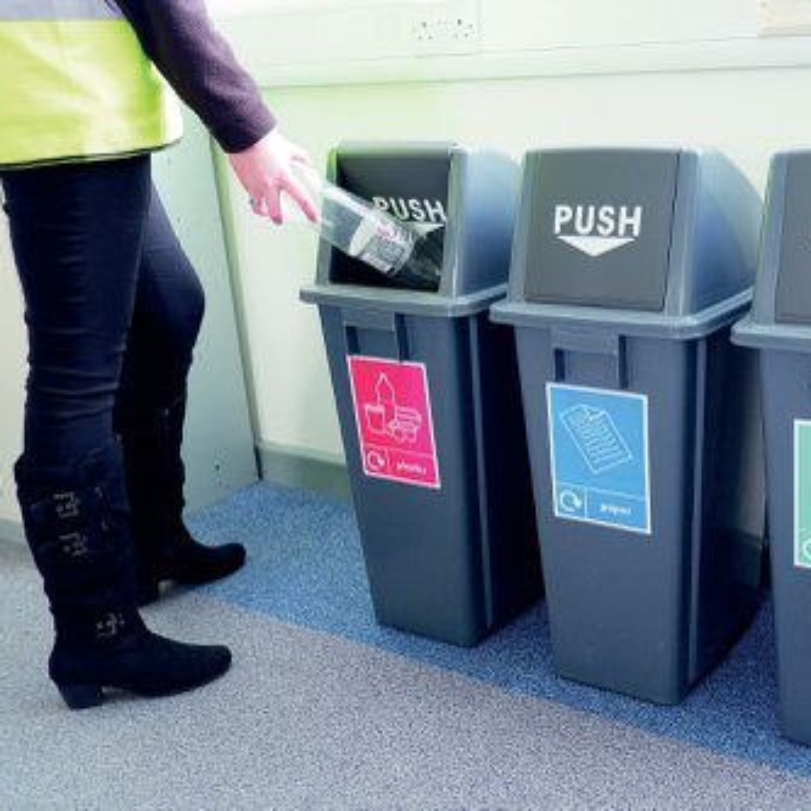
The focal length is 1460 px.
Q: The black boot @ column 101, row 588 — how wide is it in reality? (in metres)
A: Approximately 0.12 m
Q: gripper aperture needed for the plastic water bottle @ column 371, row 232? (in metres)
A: Approximately 0.08 m
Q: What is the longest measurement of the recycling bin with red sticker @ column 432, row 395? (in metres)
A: Approximately 0.71 m
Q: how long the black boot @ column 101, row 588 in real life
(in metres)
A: Approximately 0.33 m
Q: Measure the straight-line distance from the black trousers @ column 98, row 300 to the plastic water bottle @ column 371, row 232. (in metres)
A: Approximately 0.39 m
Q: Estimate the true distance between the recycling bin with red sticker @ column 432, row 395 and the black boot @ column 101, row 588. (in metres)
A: Approximately 0.52 m
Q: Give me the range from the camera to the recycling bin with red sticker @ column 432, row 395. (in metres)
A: Approximately 2.04 m
